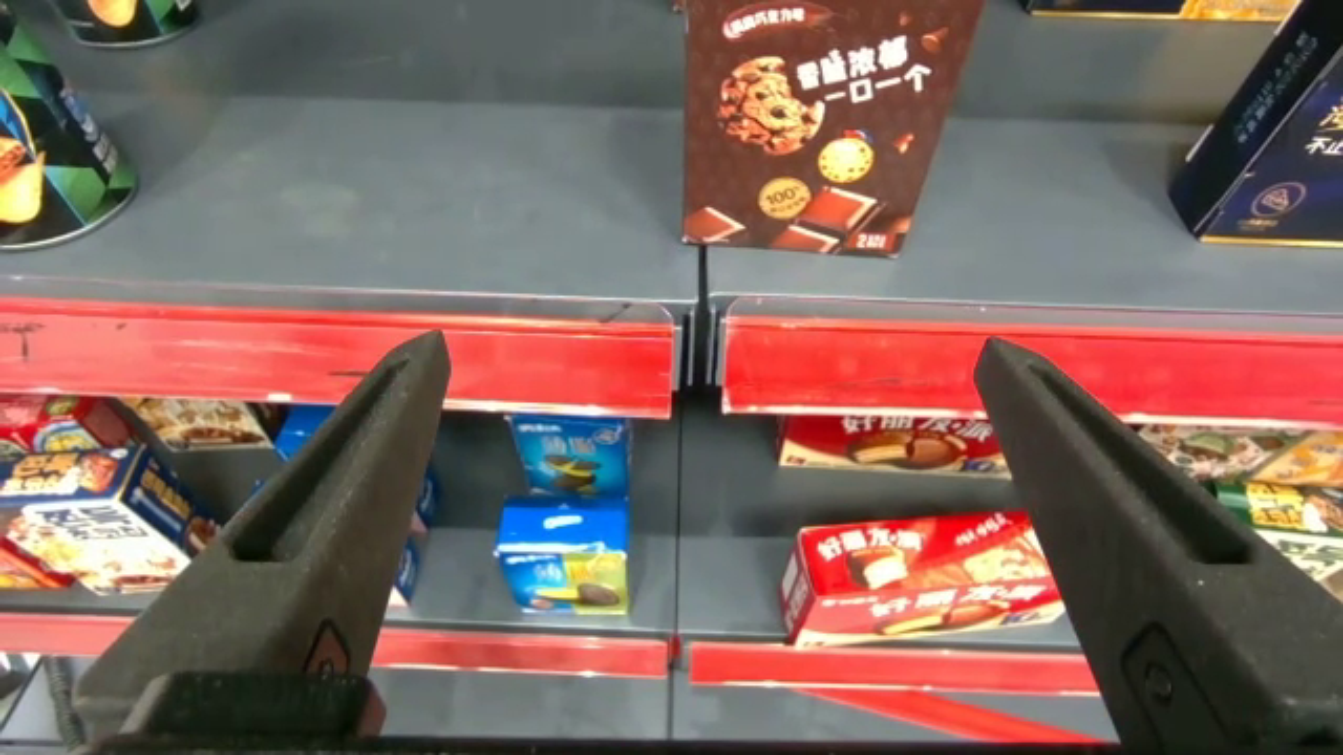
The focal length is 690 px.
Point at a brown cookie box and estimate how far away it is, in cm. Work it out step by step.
Position in the image: (827, 116)
Edge pixels: (685, 128), (941, 128)
Apparent span = 941 - 685 = 256 px
Actual span: about 9.2 cm
Depth = focal length * actual span / apparent span = 690 * 9.2 / 256 = 24.8 cm
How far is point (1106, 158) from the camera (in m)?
0.328
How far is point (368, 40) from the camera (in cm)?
39.4
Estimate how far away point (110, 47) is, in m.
0.378
